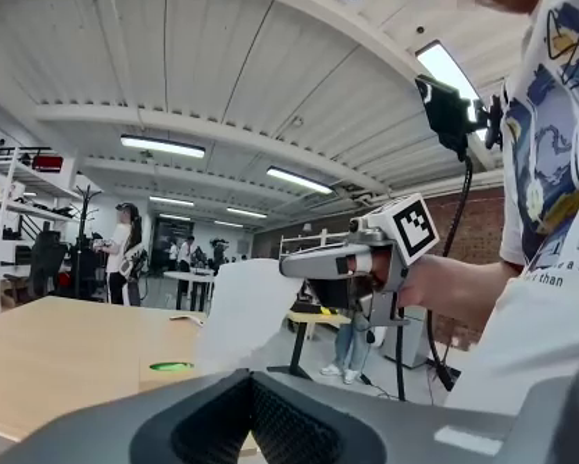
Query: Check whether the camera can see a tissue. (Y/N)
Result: Y
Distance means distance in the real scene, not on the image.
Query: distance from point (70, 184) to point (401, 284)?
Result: 4.817 meters
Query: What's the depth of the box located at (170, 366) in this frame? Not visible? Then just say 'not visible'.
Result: 0.385 meters
